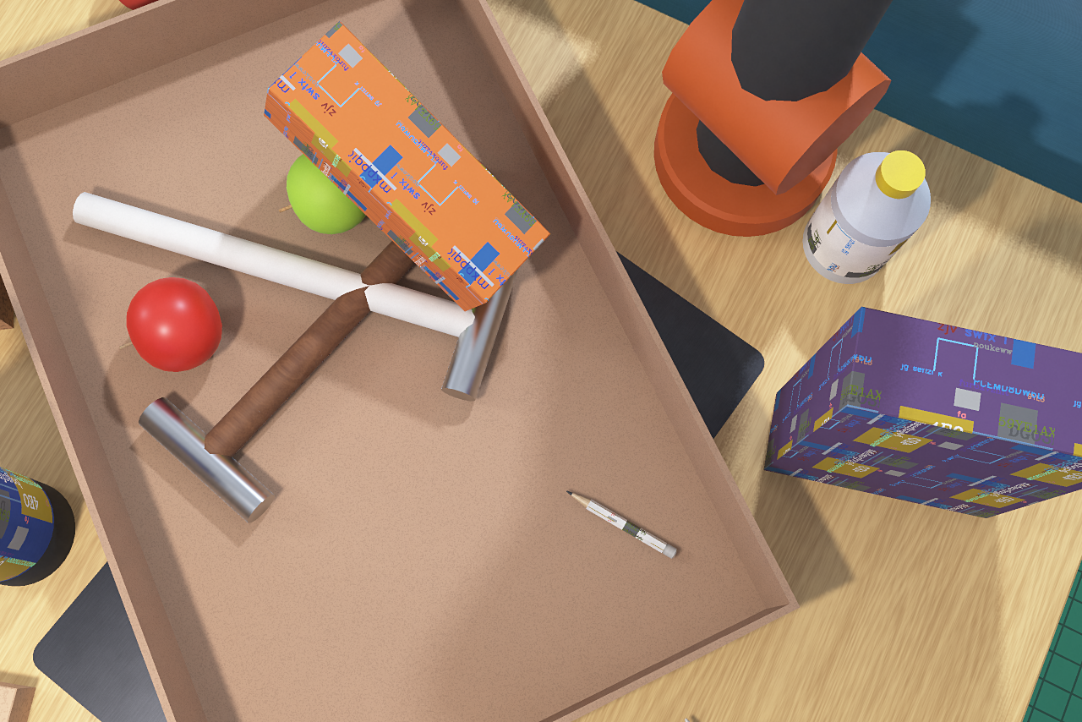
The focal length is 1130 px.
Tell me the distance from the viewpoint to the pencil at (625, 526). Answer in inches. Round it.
32 inches.

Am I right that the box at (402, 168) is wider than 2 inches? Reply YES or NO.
YES.

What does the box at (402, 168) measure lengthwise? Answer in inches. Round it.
8 inches.

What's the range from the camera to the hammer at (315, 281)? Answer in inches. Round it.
33 inches.

